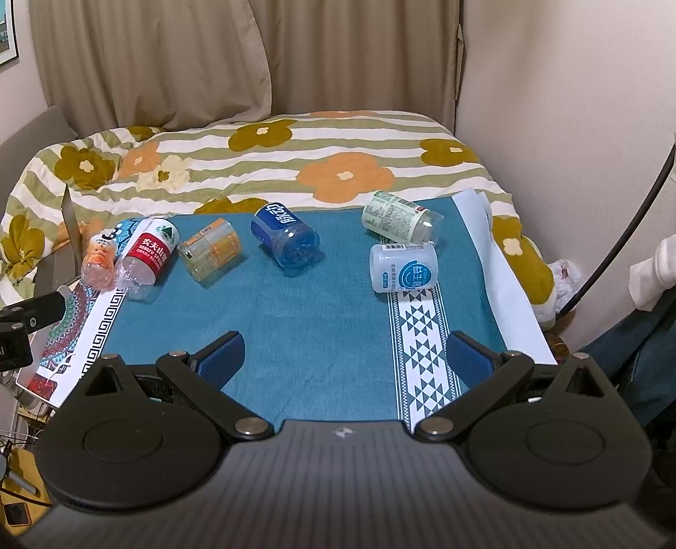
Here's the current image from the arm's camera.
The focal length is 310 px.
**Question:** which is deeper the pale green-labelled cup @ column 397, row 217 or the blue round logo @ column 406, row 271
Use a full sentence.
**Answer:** Between the pale green-labelled cup @ column 397, row 217 and the blue round logo @ column 406, row 271, the one lying at greater depth is the pale green-labelled cup.

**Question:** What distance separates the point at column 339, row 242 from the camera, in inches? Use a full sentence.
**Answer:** The distance from the camera to the point at column 339, row 242 is 18.4 inches.

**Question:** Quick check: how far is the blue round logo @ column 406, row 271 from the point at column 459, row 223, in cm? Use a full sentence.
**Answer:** As the crow flies, the blue round logo @ column 406, row 271 to the point at column 459, row 223 is 19.5 centimetres.

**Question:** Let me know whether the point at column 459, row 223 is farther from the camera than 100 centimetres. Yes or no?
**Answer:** No.

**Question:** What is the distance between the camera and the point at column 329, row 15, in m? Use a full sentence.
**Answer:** Along the camera's viewing axis, the point at column 329, row 15 is 1.064 metres out.

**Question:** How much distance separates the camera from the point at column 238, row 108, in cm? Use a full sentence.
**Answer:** Looking through the camera, the point at column 238, row 108 is about 129.8 centimetres away.

